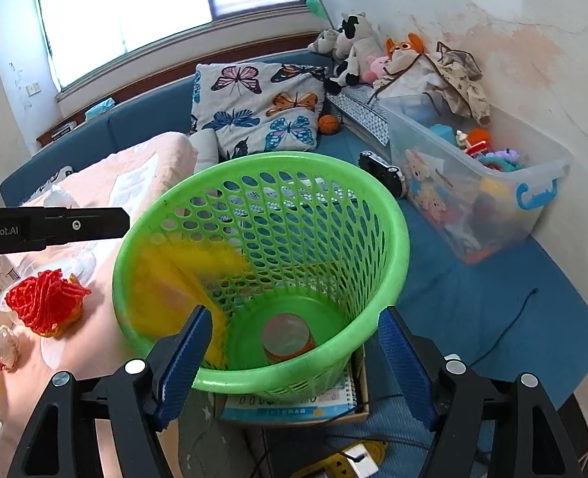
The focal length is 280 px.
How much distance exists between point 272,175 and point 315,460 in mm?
411

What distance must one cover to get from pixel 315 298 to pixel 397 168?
439mm

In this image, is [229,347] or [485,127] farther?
[485,127]

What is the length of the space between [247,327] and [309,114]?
948 millimetres

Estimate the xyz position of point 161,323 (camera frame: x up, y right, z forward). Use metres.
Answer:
(-0.076, -0.119, 0.224)

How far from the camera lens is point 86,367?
16.7cm

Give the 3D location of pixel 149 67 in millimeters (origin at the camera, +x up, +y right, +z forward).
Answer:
(1200, -1015, 1502)

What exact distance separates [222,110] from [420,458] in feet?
4.146

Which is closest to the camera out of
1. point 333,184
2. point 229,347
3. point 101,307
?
point 101,307

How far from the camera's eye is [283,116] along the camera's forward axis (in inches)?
41.81

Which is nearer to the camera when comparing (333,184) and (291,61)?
(333,184)

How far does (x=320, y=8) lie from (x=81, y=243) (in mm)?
1569

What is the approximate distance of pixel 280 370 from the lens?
0.146 meters

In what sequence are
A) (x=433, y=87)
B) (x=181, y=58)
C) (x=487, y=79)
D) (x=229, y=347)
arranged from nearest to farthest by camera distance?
(x=229, y=347)
(x=487, y=79)
(x=433, y=87)
(x=181, y=58)

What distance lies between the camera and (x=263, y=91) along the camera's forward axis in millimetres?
1059

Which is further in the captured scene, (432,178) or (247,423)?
(432,178)

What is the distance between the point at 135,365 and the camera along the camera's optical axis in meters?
0.070

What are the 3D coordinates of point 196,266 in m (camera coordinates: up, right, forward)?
(-0.036, -0.126, 0.346)

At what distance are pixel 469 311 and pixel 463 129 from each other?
0.532 metres

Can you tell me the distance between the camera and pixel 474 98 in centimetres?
53.5

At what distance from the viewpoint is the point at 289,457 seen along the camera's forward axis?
33.4 centimetres

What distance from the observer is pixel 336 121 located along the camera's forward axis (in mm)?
1109

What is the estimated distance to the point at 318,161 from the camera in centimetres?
30.3
